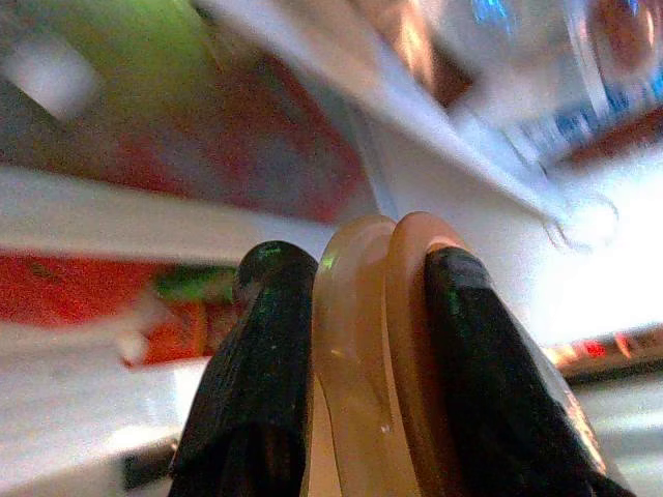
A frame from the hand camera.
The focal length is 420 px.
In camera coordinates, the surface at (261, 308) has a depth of 7.2 cm.
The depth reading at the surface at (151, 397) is 64.2 cm.
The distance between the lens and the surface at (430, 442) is 6.2 cm.
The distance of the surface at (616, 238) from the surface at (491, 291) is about 36.6 cm.
